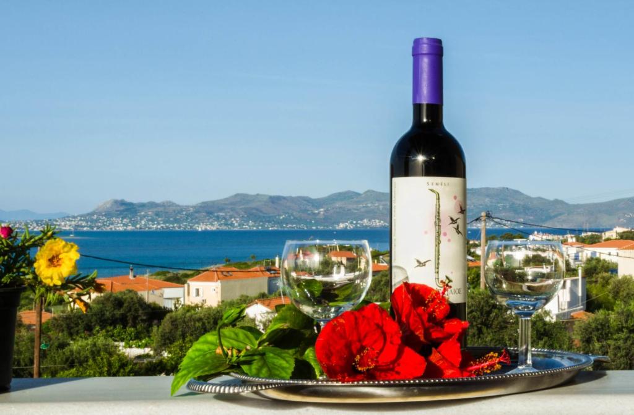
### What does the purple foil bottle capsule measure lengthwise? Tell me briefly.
Maybe 0.071 m.

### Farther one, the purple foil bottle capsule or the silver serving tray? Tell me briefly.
The purple foil bottle capsule is further.

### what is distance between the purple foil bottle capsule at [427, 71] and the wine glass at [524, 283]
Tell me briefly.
Somewhere around 0.254 m.

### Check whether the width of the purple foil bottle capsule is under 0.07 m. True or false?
true

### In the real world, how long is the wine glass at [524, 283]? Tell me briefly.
Approximately 0.129 m.

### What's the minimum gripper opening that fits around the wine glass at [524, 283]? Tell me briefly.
I'd estimate 0.075 m.

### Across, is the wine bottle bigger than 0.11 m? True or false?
false

